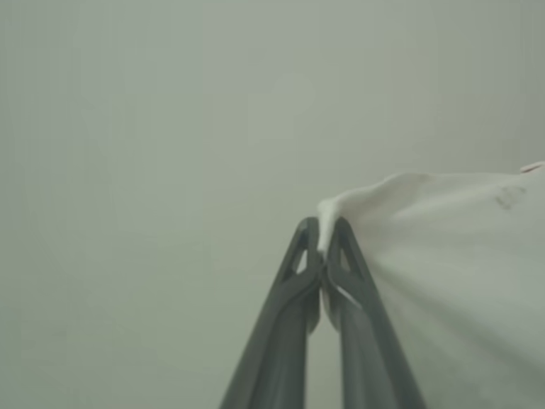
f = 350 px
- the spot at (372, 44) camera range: 49.1 centimeters
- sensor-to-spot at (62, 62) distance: 53.0 centimeters
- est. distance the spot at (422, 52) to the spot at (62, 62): 51.9 centimeters
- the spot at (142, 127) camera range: 51.6 centimeters
